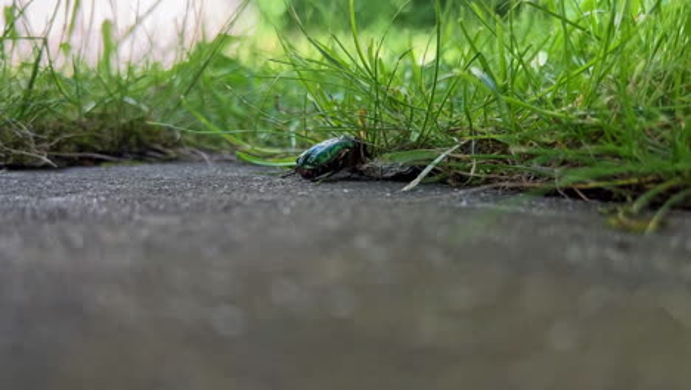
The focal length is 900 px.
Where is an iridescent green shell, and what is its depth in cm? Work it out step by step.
Location: (327, 157)
Endpoints: (296, 170), (359, 142)
Size in pixels = sqrt((359 - 296)^2 + (170 - 142)^2) = 69 px
Physical size ≈ 1.7 cm
Distance = focal length * physical size / size in pixels = 900 * 1.7 / 69 = 22.2 cm
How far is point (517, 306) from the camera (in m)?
0.137
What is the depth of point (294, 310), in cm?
13.5
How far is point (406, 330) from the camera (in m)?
0.132
